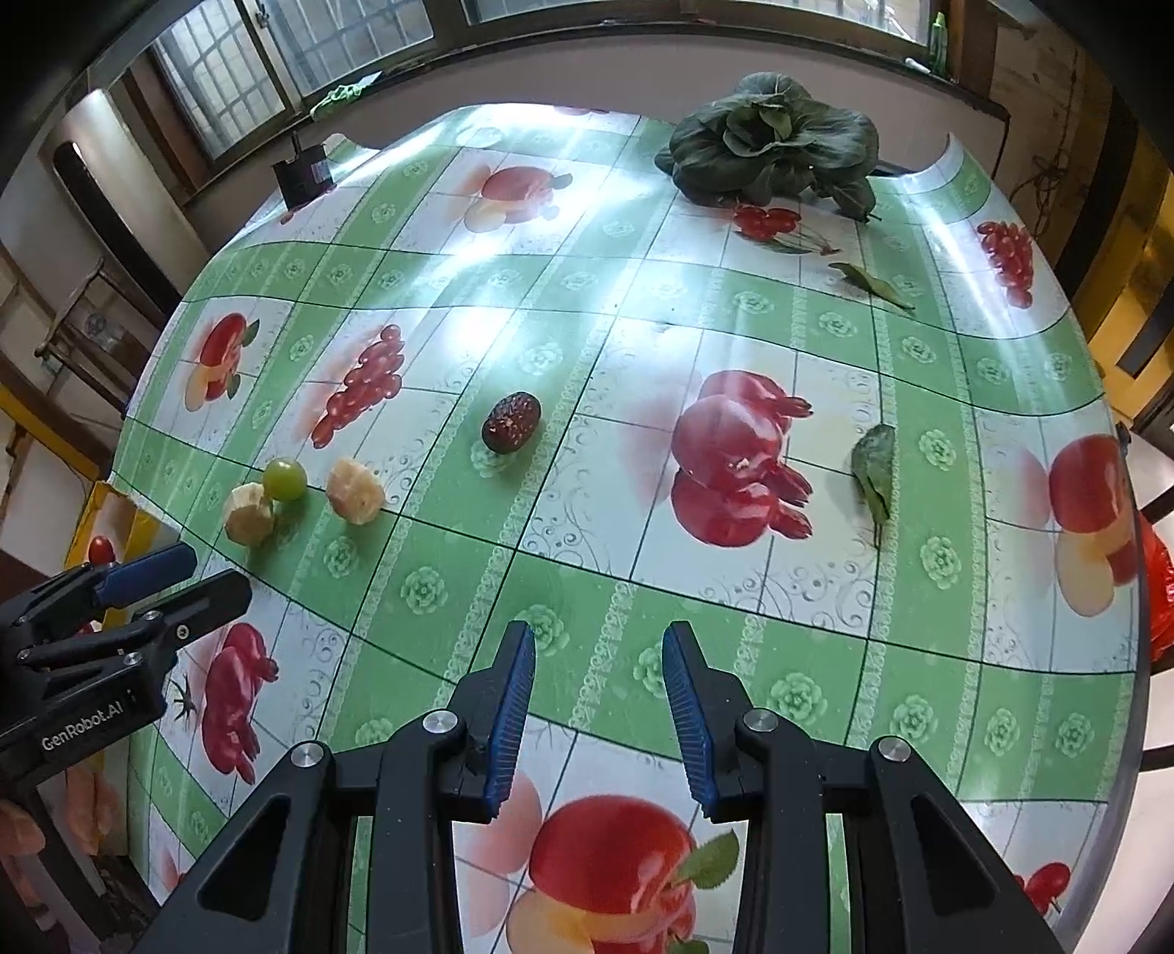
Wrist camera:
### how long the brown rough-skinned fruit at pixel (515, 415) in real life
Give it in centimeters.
3.0

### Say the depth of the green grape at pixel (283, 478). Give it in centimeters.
19.7

